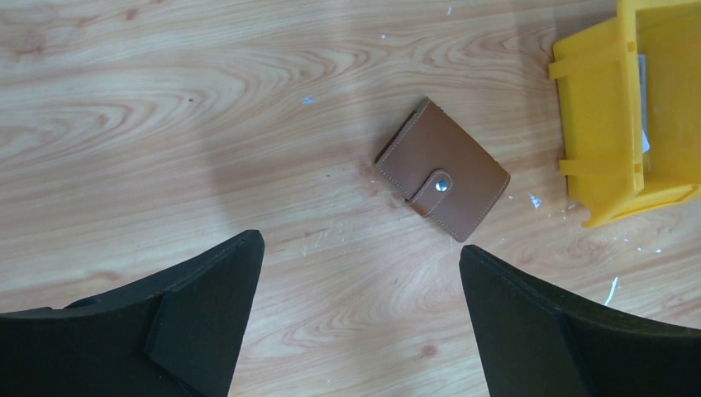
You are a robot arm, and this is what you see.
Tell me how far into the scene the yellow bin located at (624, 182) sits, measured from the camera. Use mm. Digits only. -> 273
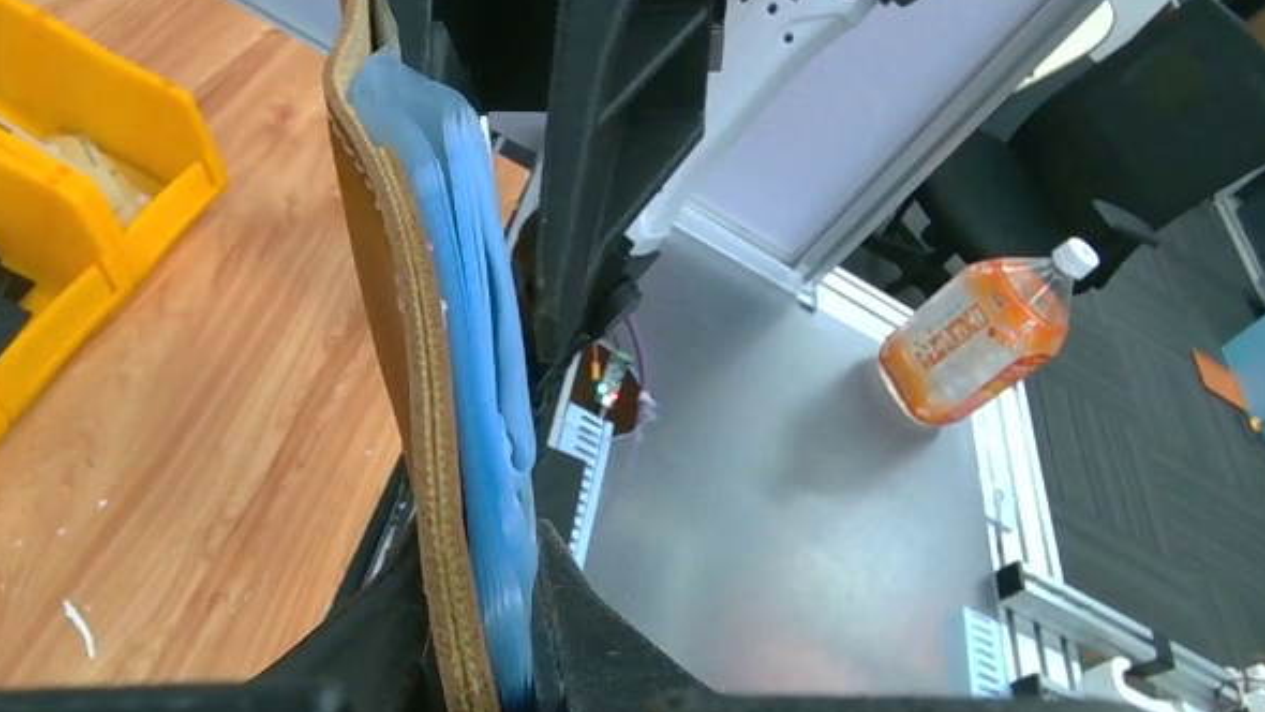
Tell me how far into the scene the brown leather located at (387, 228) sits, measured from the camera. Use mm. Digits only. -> 92
